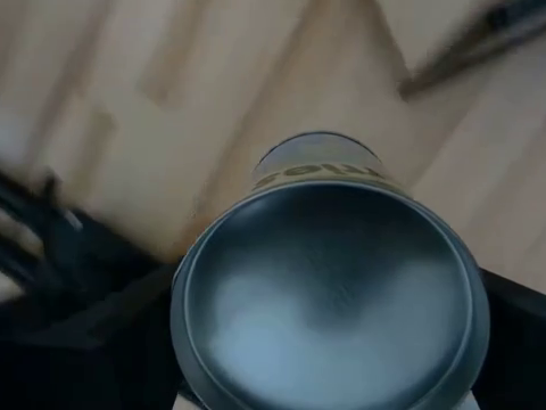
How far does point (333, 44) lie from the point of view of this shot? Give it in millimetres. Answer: 256mm
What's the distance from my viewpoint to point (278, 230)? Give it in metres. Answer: 0.081m
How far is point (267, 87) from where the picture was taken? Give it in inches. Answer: 10.6in
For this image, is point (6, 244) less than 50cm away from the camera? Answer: Yes
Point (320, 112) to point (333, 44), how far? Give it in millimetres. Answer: 47mm
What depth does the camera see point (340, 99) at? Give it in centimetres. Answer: 26.1cm
